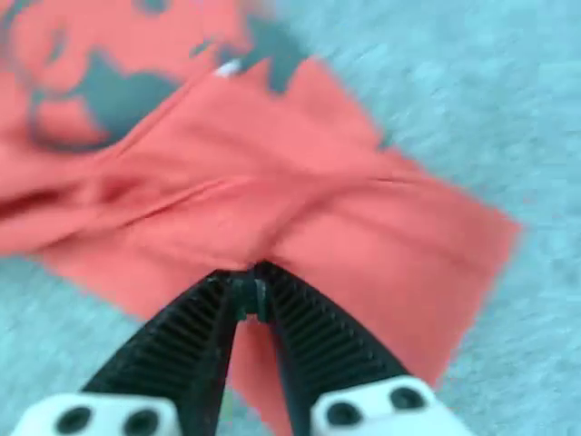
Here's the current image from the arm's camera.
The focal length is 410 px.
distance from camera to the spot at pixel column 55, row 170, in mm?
132 mm.
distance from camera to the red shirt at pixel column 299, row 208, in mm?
145 mm.
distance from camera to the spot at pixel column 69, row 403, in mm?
74 mm.
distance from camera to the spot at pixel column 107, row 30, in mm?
133 mm.
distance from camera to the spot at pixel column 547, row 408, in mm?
229 mm.
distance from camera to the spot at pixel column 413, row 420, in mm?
73 mm.
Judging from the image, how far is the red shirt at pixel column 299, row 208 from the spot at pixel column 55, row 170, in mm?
80 mm.
